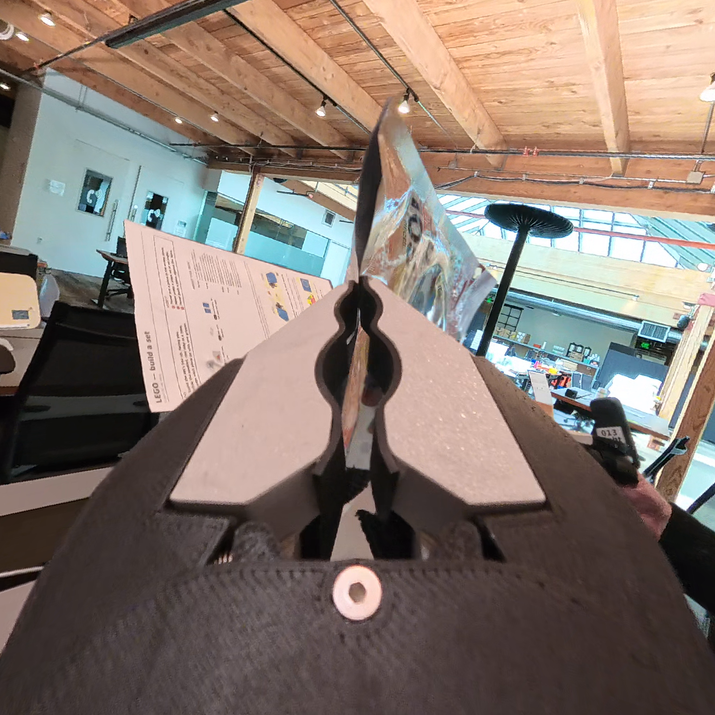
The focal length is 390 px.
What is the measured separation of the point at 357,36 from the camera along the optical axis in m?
3.178

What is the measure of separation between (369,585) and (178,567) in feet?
0.089

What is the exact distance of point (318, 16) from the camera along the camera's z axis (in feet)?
10.045

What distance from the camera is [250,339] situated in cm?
61.7

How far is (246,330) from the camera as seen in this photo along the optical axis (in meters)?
0.616

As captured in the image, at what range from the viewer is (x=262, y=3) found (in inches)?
116.68

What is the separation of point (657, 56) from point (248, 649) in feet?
12.562

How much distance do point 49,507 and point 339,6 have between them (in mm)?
3802

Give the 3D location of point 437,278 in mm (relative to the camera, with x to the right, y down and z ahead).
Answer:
(40, -41, 192)

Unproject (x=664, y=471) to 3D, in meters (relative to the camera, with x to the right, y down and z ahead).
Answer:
(2.751, 0.980, 3.571)

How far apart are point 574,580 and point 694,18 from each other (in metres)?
3.527

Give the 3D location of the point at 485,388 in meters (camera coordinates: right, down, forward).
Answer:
(0.028, 0.006, 0.086)

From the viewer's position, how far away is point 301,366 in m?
0.093

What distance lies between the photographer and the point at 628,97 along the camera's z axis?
2.961 meters

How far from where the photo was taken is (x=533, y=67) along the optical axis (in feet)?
9.620

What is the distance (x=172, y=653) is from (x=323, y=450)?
0.035 m

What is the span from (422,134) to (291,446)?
5.554m

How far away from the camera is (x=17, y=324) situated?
1.641 metres
